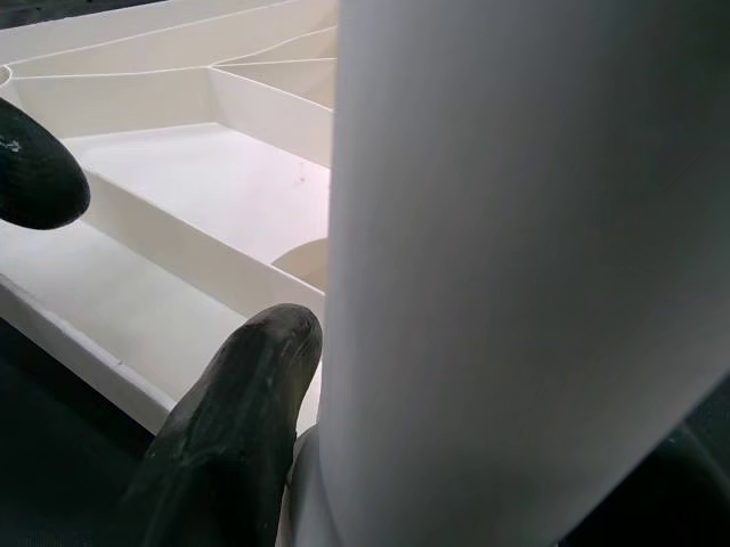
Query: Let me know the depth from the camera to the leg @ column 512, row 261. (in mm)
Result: About 51 mm.
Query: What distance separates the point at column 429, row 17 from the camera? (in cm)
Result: It's 8.2 cm away.
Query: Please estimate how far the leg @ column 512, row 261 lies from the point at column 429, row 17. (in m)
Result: It comes to 0.055 m.
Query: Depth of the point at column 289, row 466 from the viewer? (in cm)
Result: 6.6 cm.
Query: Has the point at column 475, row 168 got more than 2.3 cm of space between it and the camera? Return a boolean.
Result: True
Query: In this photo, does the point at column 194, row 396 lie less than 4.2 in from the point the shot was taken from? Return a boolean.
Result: True
